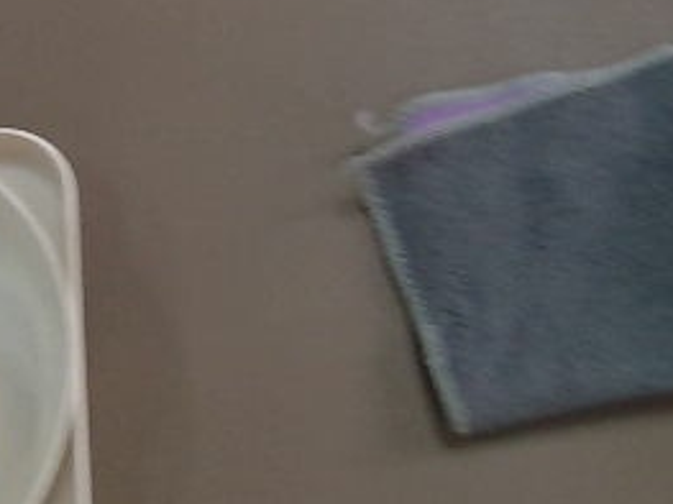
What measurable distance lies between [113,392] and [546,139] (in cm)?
18.2

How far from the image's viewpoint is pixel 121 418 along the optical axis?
0.422 m

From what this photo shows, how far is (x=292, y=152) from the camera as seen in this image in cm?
45.8

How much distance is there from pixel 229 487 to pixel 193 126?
144 mm

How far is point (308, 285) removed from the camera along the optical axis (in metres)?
0.437

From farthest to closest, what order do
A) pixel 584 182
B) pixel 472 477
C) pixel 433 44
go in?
pixel 433 44, pixel 584 182, pixel 472 477

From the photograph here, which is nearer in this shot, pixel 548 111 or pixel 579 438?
pixel 579 438

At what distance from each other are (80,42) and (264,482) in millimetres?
201

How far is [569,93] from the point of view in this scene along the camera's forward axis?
0.448 meters

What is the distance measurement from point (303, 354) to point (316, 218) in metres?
0.053

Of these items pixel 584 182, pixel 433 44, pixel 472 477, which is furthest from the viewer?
pixel 433 44

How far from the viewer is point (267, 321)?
43.2cm

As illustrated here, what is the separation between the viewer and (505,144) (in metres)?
0.442

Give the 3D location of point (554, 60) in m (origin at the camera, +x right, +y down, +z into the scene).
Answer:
(0.082, -0.073, 0.464)

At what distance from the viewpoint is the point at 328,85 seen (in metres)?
0.468

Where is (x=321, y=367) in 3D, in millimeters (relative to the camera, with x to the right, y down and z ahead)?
(-6, 41, 425)

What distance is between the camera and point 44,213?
0.447 meters

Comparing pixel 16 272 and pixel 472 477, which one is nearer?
pixel 472 477

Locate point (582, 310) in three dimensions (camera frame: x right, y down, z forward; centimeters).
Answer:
(8.3, 2.0, 41.7)

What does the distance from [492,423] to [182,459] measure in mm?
107

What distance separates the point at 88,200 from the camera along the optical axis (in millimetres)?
455

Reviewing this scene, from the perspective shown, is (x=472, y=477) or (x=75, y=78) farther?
(x=75, y=78)

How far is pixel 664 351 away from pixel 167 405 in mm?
170
